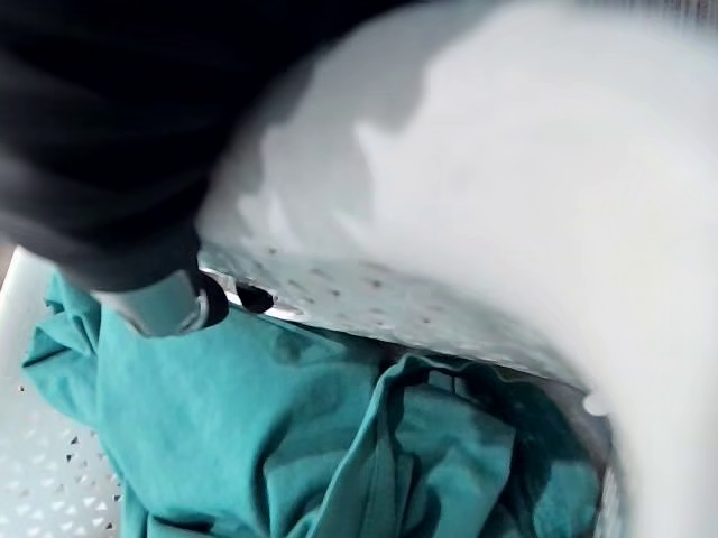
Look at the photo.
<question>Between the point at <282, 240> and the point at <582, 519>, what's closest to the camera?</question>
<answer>point at <282, 240></answer>
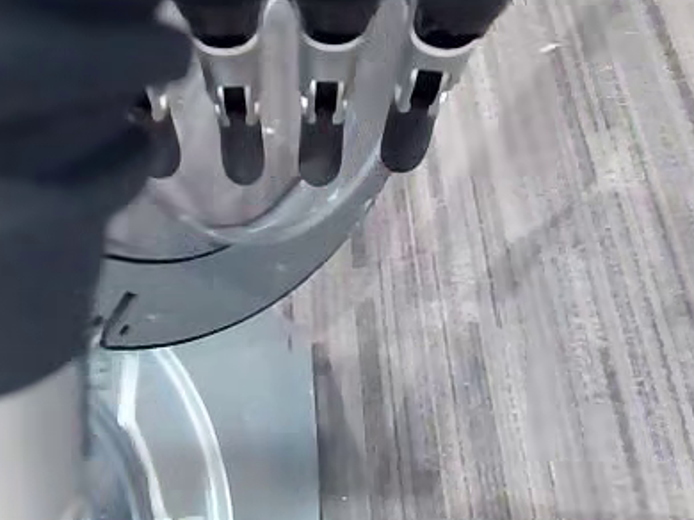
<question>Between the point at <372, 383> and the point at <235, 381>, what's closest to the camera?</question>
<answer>point at <235, 381></answer>
